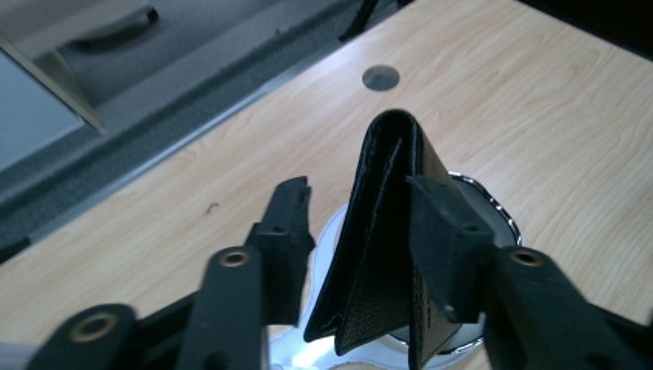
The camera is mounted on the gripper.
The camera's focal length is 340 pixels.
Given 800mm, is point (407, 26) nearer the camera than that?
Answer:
yes
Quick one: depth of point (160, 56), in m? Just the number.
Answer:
1.472
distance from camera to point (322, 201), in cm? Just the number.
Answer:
36.5
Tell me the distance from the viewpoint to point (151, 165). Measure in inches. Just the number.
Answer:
46.5
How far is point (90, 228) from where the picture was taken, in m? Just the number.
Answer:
0.380
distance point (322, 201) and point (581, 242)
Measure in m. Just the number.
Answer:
0.253
